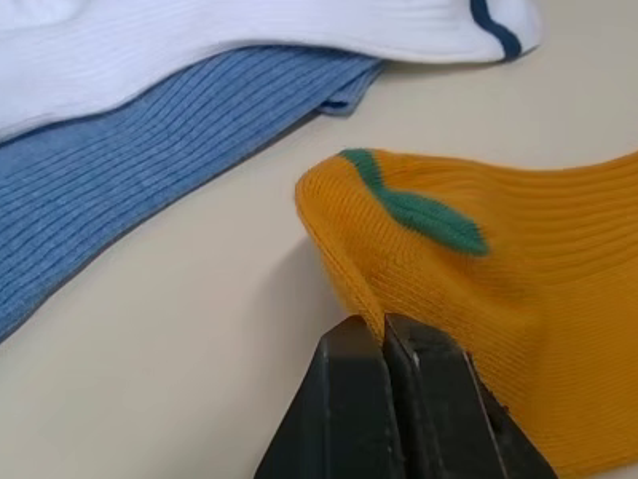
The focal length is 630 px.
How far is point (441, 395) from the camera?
0.07 m

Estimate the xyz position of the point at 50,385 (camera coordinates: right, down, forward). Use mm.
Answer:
(-55, 30, 127)

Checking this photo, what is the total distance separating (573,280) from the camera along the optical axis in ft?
0.47

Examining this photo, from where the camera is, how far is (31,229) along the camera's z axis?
0.15 m

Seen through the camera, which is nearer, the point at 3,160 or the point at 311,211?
the point at 311,211

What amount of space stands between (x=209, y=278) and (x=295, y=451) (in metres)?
0.09

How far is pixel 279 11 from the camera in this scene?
0.653ft

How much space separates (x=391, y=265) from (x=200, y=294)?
5.7 cm

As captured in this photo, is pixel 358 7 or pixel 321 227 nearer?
pixel 321 227

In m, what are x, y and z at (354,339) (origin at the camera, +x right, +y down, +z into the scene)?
(0.005, 0.013, 0.084)

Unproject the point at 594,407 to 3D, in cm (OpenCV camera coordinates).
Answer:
(5.4, 3.3, 12.3)

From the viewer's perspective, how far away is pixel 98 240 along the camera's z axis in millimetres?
151

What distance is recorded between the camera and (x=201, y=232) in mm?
159

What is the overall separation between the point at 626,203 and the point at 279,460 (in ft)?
0.42

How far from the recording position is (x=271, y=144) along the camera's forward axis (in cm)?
18.5

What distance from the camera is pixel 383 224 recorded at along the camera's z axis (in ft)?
0.36

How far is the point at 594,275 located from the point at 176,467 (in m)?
0.10

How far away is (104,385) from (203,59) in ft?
0.34

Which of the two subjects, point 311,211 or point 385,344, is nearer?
point 385,344

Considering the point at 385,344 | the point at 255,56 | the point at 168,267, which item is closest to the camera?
the point at 385,344

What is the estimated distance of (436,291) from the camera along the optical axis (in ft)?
0.35

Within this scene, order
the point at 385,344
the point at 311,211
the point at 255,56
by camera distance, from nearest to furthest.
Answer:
the point at 385,344, the point at 311,211, the point at 255,56
